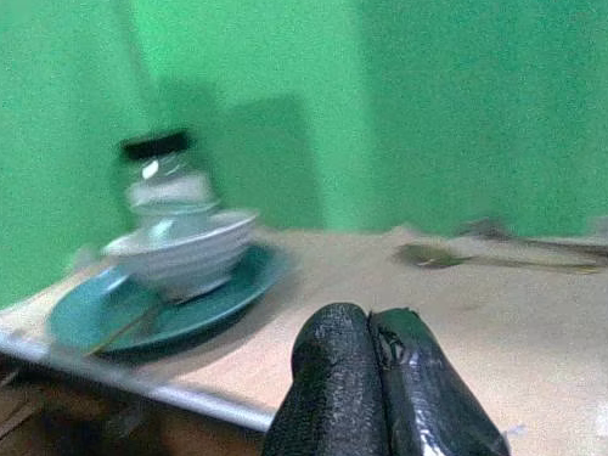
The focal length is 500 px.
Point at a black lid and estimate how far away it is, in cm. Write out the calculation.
Location: (173, 141)
Opposite edges: (123, 152), (188, 137)
Size in pixels = sqrt((188 - 123)**2 + (152 - 137)**2) = 67 px
Physical size ~ 8.3 cm
Distance = focal length * physical size / size in pixels = 500 * 8.3 / 67 = 61.9 cm
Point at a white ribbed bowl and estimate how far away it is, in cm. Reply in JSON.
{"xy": [184, 266], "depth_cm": 45.9}
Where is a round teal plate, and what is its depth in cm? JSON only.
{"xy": [102, 303], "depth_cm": 51.7}
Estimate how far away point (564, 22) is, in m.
0.422
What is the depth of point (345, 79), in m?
0.538
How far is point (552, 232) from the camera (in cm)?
50.5
